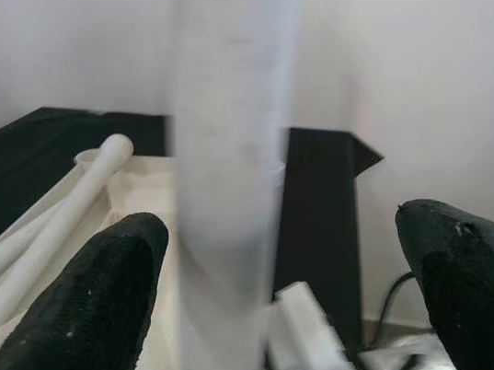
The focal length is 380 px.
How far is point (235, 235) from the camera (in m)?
0.096
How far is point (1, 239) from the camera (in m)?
0.486
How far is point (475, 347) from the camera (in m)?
0.068
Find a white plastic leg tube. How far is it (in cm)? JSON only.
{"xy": [118, 147], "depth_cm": 62.2}
